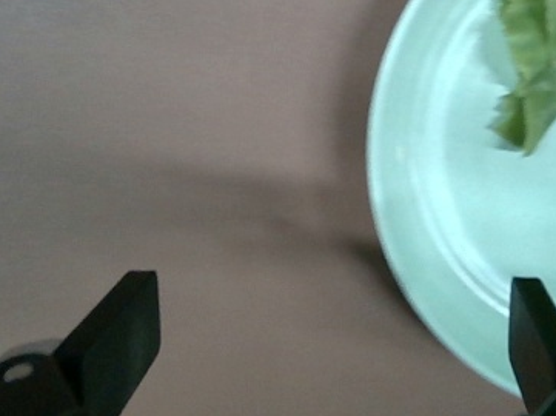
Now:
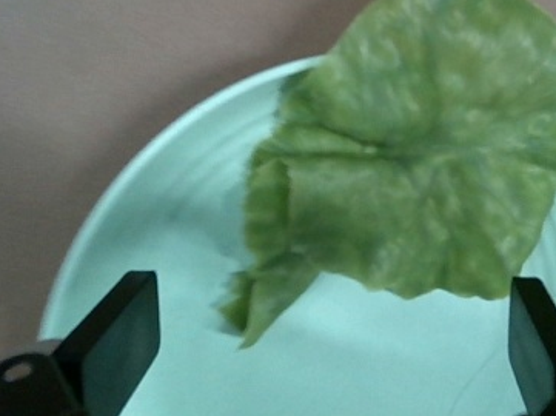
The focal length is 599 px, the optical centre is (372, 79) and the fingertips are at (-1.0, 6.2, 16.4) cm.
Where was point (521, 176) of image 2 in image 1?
out of view
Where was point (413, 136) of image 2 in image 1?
out of view
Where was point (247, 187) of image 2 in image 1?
[500, 17]
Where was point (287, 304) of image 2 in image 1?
out of view
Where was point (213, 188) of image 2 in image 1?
[469, 25]
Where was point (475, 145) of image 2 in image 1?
out of view
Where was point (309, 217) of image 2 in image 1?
out of view
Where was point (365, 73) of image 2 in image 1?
out of view
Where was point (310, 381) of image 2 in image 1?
out of view
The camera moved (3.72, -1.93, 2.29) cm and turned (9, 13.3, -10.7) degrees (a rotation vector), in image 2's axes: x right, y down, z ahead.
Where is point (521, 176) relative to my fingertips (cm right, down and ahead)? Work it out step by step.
Match in image 1: out of view, so can't triangulate
Depth ≈ 20.4 cm
Right of the camera = (x − centre x) × depth / focal length = (521 − 372) × 20.4 / 599 = 5.1 cm
Down from the camera = (y − centre y) × depth / focal length = (176 − 79) × 20.4 / 599 = 3.3 cm
From the fingertips = (right, down, depth) − fingertips = (5.1, 3.3, 20.4) − (-1.0, 6.2, 16.4) = (6.1, -2.9, 4.0) cm
Between the fingers? no
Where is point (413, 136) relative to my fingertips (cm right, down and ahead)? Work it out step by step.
Match in image 1: out of view, so can't triangulate
Depth ≈ 19.7 cm
Right of the camera = (x − centre x) × depth / focal length = (413 − 372) × 19.7 / 599 = 1.3 cm
Down from the camera = (y − centre y) × depth / focal length = (136 − 79) × 19.7 / 599 = 1.9 cm
From the fingertips = (right, down, depth) − fingertips = (1.3, 1.9, 19.7) − (-1.0, 6.2, 16.4) = (2.3, -4.3, 3.3) cm
Between the fingers? no
